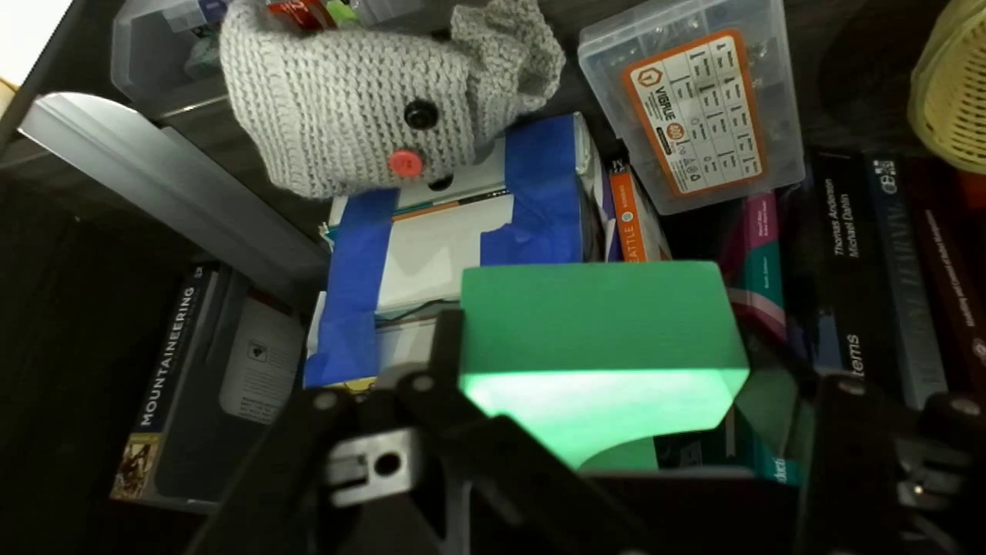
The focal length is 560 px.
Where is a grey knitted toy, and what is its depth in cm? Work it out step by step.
Position in the image: (355, 108)
Endpoints: (229, 100), (548, 100)
Apparent size = 548 - 229 = 319 px
Actual size ≈ 18.5 cm
Distance = focal length × actual size / apparent size = 560 × 18.5 / 319 = 32.5 cm
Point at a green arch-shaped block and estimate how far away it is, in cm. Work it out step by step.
Position in the image: (597, 316)
Endpoints: (602, 263), (607, 451)
Apparent size = √((607 - 602)² + (451 - 263)²) = 188 px
Actual size ≈ 5.4 cm
Distance = focal length × actual size / apparent size = 560 × 5.4 / 188 = 16.1 cm
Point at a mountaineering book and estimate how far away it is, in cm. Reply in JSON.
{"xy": [169, 361], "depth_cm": 52.3}
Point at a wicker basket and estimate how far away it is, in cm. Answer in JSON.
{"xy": [955, 92], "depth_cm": 30.4}
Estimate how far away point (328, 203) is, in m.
0.474
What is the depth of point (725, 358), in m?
0.141
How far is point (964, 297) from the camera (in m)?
0.339
